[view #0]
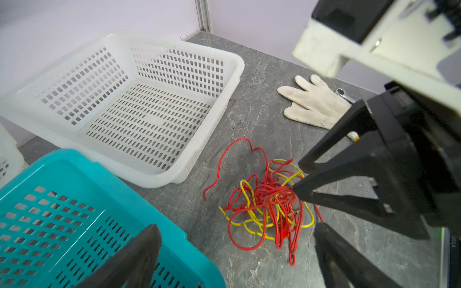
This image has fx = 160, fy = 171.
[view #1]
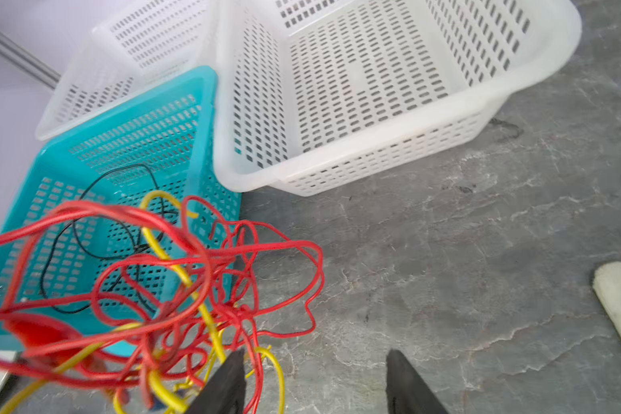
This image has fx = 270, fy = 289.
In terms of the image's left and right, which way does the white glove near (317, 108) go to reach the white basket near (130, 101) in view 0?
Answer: left
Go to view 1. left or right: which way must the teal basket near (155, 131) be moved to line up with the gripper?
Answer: right
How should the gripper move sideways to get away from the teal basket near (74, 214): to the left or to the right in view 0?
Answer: right
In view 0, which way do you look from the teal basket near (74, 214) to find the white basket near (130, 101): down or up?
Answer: up
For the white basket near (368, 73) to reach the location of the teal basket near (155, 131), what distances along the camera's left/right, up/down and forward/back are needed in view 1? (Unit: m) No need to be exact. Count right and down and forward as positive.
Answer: -0.28, 0.06, 0.02
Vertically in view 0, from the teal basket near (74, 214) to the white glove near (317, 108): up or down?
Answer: up
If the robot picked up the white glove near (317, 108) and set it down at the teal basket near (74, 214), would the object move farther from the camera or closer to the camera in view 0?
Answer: closer
